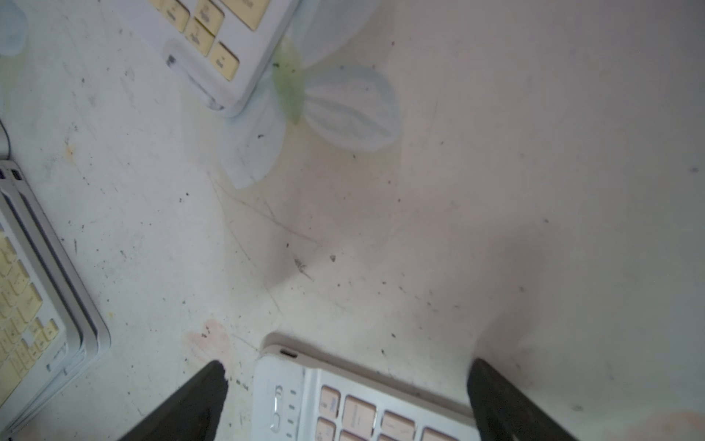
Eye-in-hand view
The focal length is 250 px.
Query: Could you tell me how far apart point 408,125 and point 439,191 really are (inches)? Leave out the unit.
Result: 1.0
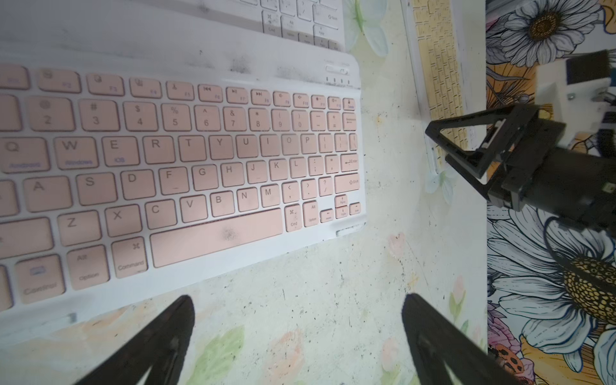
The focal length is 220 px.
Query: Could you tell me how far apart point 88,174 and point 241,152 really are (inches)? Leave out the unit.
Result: 3.0
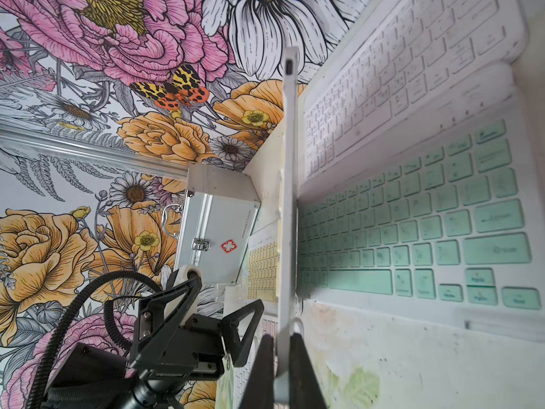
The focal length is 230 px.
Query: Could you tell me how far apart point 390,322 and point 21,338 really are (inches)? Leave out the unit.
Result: 32.4
